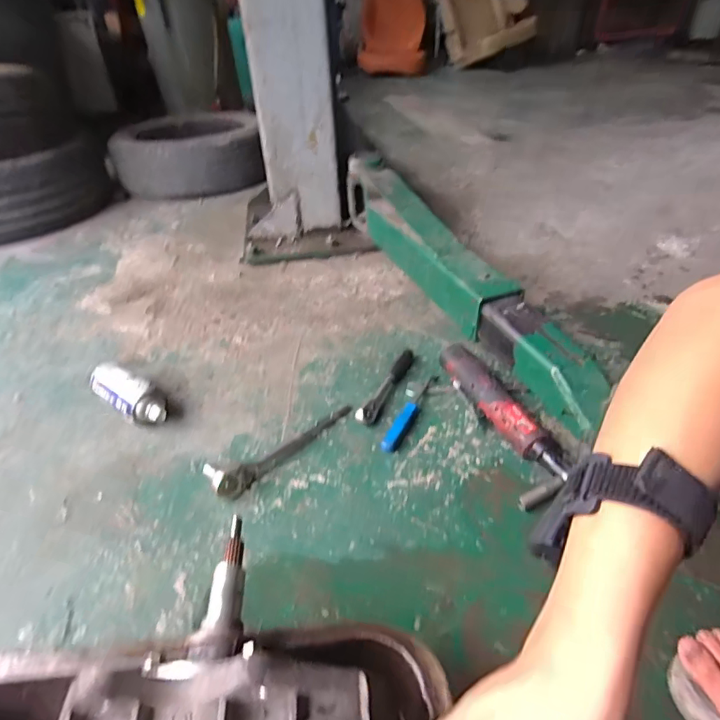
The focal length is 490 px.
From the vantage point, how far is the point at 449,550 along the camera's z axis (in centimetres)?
58.9

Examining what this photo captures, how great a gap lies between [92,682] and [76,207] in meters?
1.59

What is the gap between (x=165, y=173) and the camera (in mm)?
1589

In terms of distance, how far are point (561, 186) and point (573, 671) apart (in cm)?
158.8

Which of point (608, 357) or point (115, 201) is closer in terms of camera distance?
point (608, 357)

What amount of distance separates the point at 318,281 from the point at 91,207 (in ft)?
3.10

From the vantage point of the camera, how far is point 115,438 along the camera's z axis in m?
0.77

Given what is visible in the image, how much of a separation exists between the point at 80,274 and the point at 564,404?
1.18 metres

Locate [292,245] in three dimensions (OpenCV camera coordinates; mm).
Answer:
(-175, -295, 1265)

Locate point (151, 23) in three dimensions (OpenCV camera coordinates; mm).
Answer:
(-857, -1383, 2011)

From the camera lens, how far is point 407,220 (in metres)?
1.03

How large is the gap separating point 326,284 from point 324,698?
0.92 metres

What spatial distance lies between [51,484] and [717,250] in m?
1.41

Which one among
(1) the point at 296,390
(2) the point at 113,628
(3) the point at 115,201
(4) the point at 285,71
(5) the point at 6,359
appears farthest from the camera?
(3) the point at 115,201

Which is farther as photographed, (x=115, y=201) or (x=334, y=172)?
(x=115, y=201)

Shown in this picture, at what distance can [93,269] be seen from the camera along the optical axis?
49.66 inches

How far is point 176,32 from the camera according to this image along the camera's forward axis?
2.00 m

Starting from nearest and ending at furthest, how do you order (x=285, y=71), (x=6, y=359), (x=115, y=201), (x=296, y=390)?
(x=296, y=390) → (x=6, y=359) → (x=285, y=71) → (x=115, y=201)

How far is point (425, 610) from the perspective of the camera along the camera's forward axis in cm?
53.1

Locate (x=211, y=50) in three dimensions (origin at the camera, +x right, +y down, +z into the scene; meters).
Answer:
(-0.648, -1.354, 2.144)

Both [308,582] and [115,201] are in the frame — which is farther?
[115,201]

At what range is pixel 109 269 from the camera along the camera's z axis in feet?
4.10

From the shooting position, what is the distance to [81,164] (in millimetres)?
1553
